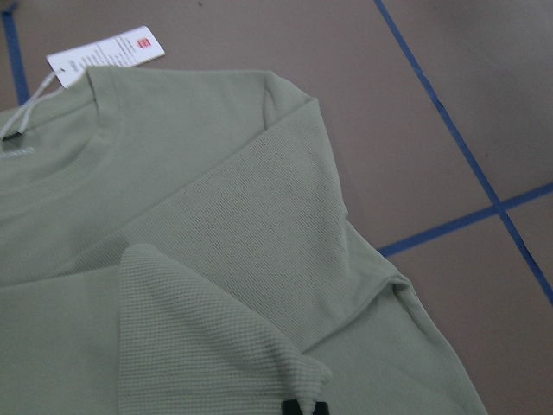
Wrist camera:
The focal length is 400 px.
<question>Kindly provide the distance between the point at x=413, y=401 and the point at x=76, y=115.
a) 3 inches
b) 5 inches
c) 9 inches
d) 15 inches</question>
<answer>d</answer>
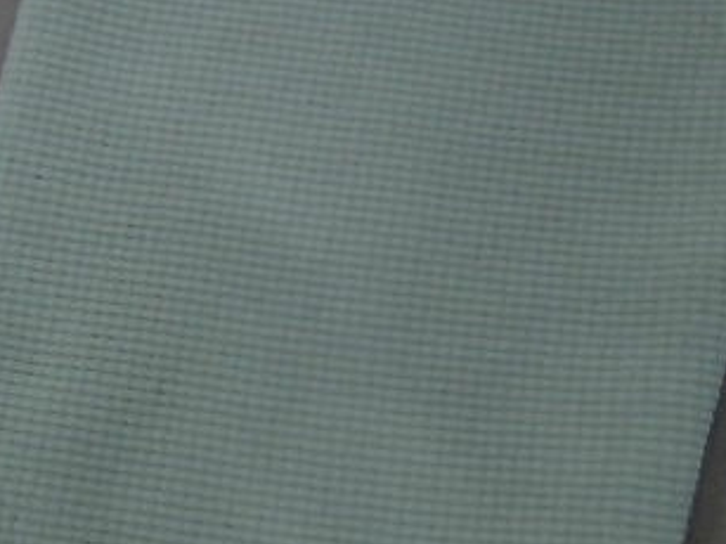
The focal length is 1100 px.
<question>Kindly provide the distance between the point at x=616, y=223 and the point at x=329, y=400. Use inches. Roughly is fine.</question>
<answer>2 inches</answer>
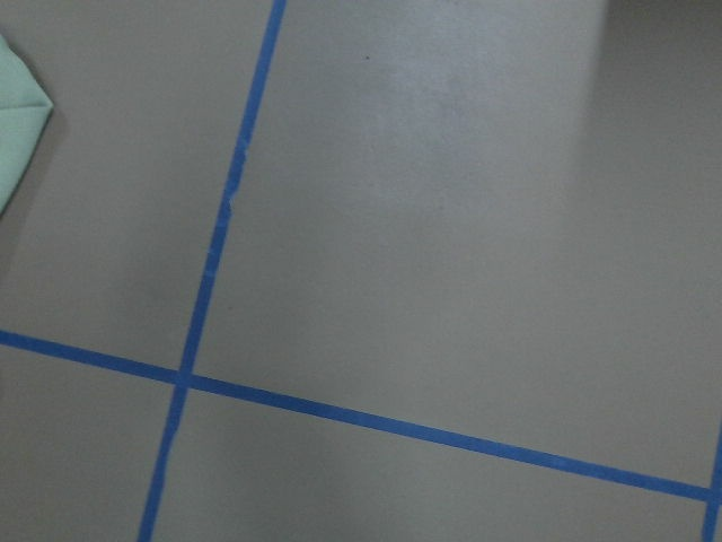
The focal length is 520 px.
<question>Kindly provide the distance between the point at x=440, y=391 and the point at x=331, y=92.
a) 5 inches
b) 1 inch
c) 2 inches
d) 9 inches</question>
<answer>d</answer>
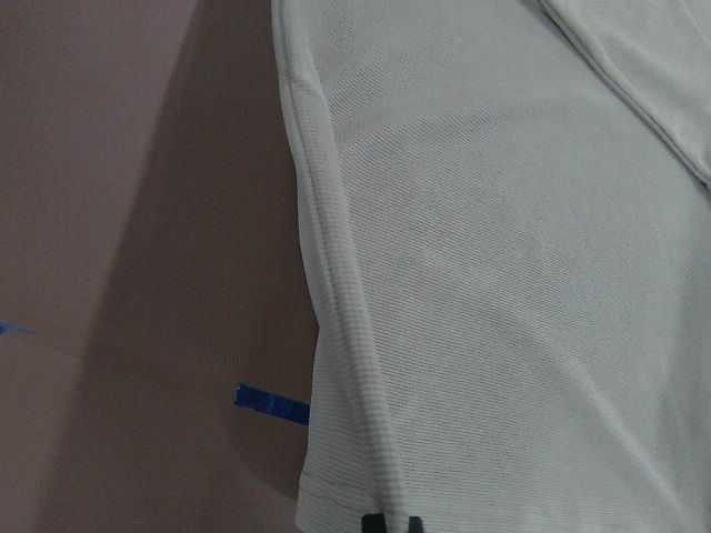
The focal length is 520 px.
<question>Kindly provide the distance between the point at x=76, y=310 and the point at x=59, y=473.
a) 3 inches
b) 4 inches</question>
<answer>a</answer>
